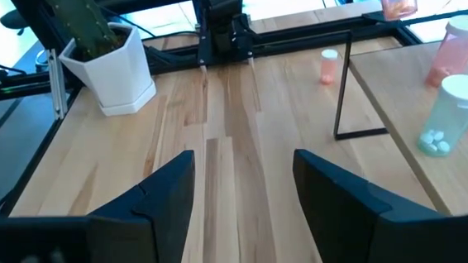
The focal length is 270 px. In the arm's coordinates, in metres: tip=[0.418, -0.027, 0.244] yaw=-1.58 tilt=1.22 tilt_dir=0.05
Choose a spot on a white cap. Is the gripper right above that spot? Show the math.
White cap: pixel (460, 85)
Where the gripper would land: below the picture
Error right in the picture ≈ 0.141 m
Error up in the picture ≈ 0.073 m
Picture right, in the arm's axes = (cos(yaw), sin(yaw)) = (cos(-1.58), sin(-1.58)) = (-0.009, -1.000)
Picture up, in the arm's axes = (-sin(yaw), cos(yaw)) = (1.000, -0.009)
Move = error right · picture right + error up · picture up = 0.141 · (-0.009, -1.000) + 0.073 · (1.000, -0.009) = (0.072, -0.142) m
Goal = tip + move = (0.418, -0.027) + (0.072, -0.142) = (0.490, -0.169) m
Length of the move = √(0.072² + (-0.142)²) = 0.159 m
Lined up (within 0.02 m)? 0.159 ≥ 0.02, so no
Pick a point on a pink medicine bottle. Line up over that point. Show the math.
Pink medicine bottle: pixel (460, 42)
Where the gripper would land: below the picture
Error right in the picture ≈ 0.185 m
Error up in the picture ≈ 0.139 m
Picture right, in the arm's axes = (cos(yaw), sin(yaw)) = (cos(-1.58), sin(-1.58)) = (-0.009, -1.000)
Picture up, in the arm's axes = (-sin(yaw), cos(yaw)) = (1.000, -0.009)
Move = error right · picture right + error up · picture up = 0.185 · (-0.009, -1.000) + 0.139 · (1.000, -0.009) = (0.137, -0.186) m
Goal = tip + move = (0.418, -0.027) + (0.137, -0.186) = (0.555, -0.213) m
Length of the move = √(0.137² + (-0.186)²) = 0.231 m
Already lined up (within 0.02 m)? 0.231 ≥ 0.02, so no
